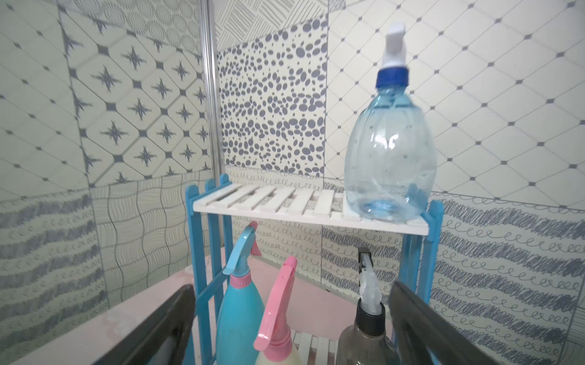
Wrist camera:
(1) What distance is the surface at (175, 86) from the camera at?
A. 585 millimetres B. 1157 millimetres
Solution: A
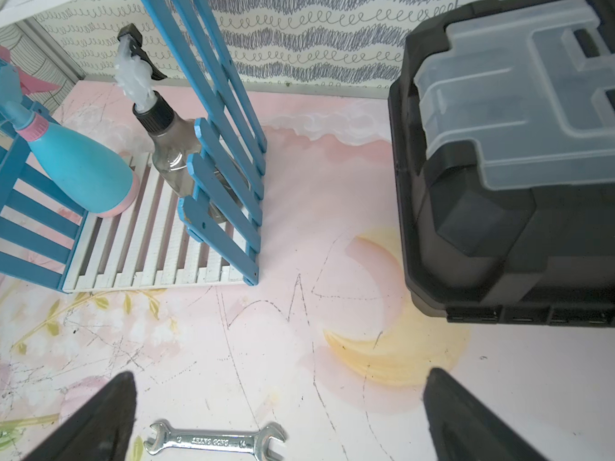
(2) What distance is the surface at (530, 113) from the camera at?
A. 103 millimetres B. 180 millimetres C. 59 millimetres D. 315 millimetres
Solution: B
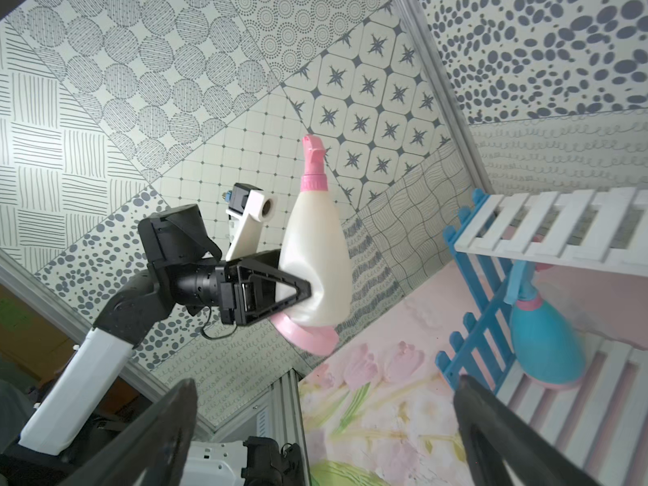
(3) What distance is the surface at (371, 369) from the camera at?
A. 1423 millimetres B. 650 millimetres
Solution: B
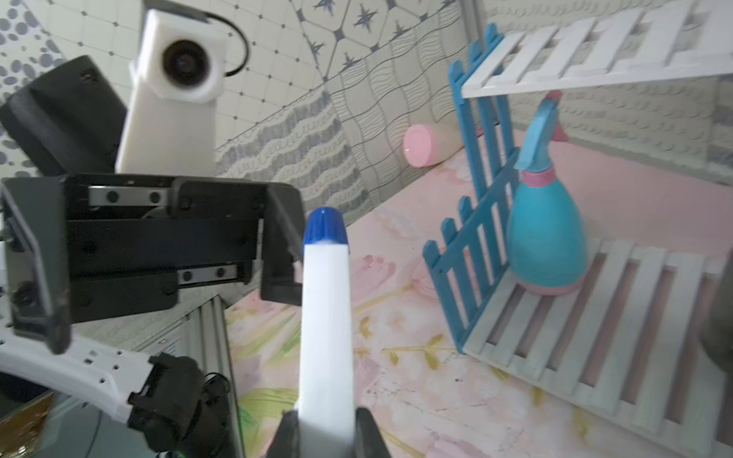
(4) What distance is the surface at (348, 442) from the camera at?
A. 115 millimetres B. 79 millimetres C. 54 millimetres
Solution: B
